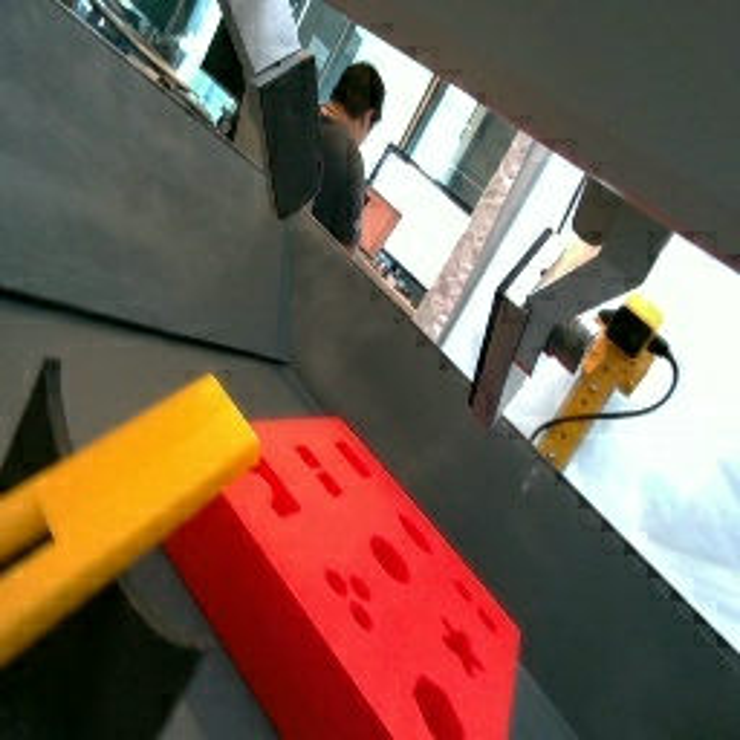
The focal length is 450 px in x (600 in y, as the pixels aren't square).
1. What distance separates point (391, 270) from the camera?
100.7 in or so.
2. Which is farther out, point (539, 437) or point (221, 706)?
Point (539, 437) is more distant.
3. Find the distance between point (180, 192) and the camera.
Around 19.4 in.
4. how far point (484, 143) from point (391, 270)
I'd say 51.3 in.
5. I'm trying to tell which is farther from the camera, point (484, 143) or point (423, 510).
Point (484, 143) sits farther back.
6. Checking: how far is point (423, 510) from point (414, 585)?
8.5 in
